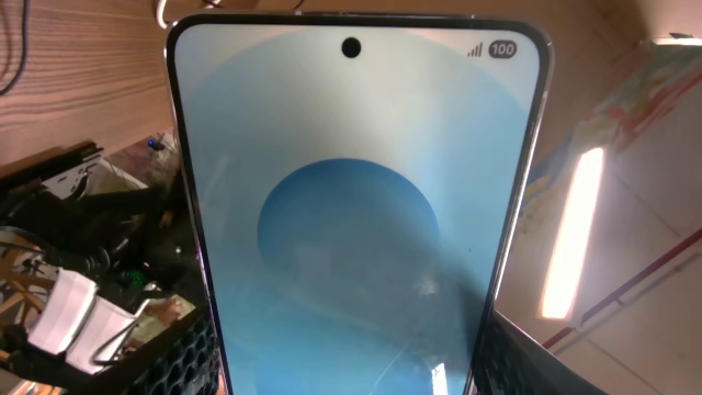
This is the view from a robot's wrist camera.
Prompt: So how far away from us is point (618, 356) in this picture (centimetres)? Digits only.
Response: 217.2

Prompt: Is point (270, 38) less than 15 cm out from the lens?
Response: yes

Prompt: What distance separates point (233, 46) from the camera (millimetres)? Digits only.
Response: 62

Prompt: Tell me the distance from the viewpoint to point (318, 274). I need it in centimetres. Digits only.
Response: 8.1

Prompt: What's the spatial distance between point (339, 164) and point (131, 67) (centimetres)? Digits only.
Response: 57.3

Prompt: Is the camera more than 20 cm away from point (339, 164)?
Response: no

